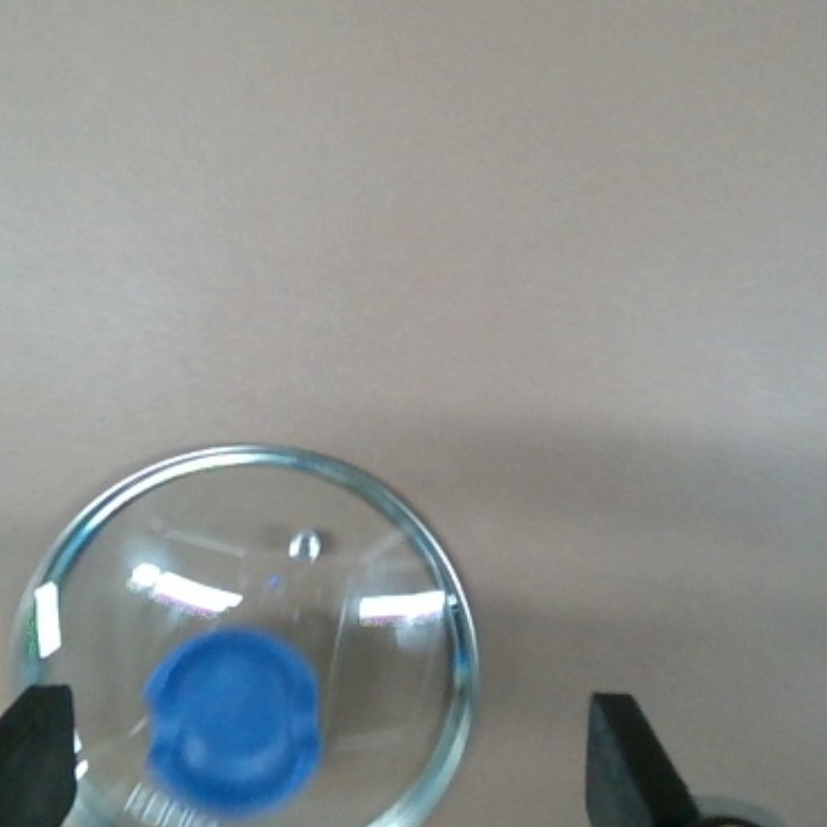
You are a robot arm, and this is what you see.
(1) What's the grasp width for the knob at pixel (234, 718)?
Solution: About 5.5 cm
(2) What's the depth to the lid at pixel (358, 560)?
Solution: About 33.4 cm
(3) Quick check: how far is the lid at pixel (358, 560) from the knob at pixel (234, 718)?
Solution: About 7.9 cm
